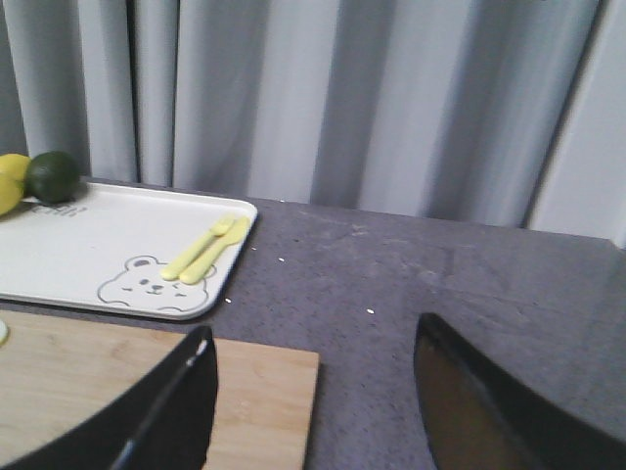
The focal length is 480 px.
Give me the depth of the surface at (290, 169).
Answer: 75.2 centimeters
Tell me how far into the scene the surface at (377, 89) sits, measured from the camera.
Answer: 68.1 centimeters
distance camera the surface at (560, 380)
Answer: 45.2 centimeters
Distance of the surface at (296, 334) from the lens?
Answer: 47.9 centimeters
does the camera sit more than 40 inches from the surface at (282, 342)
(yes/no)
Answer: No
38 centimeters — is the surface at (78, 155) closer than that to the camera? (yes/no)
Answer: No
